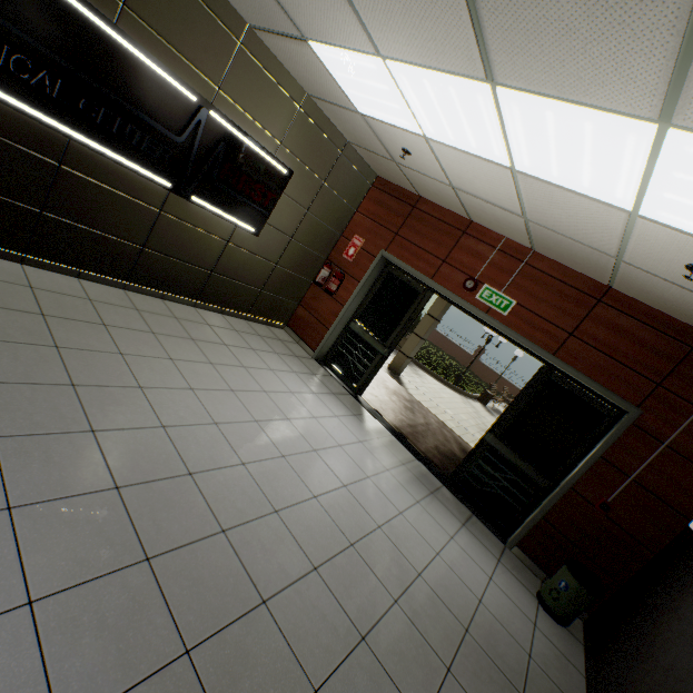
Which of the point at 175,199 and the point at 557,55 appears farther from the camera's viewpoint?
the point at 175,199

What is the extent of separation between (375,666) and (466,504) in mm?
3145

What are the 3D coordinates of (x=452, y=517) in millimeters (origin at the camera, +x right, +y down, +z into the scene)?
(1283, 2086, 4333)

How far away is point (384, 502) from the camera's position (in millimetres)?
3755

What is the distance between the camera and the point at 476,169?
3573mm

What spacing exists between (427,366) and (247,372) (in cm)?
1356

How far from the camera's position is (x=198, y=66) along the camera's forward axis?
3691 mm

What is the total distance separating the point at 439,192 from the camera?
4.99 meters

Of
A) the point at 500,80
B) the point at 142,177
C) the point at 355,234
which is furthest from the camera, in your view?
the point at 355,234

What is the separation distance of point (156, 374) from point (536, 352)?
4438 mm

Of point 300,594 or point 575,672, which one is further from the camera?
point 575,672

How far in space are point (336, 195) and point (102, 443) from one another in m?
4.98

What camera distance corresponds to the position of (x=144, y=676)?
1.50 m

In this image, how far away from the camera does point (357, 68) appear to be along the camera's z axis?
10.4ft

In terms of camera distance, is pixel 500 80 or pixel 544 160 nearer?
pixel 500 80

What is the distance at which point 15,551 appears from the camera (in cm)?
161

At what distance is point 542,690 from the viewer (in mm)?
2761

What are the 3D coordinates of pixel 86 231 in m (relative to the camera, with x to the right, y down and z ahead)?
(-2.85, -1.25, 3.87)

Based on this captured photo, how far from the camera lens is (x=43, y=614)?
1.48 m

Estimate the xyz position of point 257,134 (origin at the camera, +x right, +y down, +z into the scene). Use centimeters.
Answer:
(-112, -268, 449)

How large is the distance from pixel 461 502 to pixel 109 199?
223 inches

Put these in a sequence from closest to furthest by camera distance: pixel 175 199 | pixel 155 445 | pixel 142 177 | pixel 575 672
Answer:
pixel 155 445 → pixel 575 672 → pixel 142 177 → pixel 175 199

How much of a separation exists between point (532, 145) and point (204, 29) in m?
3.38
